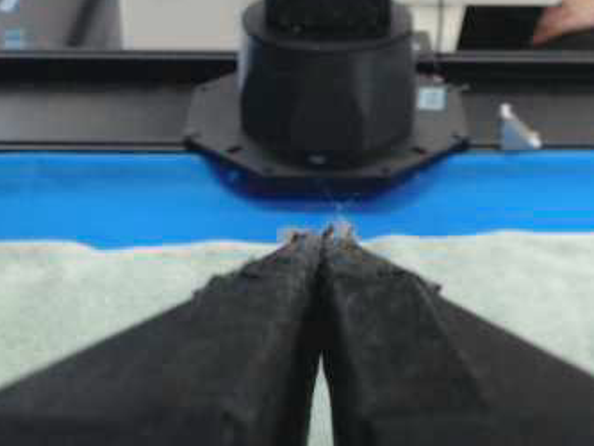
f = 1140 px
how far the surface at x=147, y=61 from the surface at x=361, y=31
Best guess: 246 mm.
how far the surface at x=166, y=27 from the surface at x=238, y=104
Best guess: 784 mm.
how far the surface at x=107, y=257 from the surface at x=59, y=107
Best guess: 240 mm.
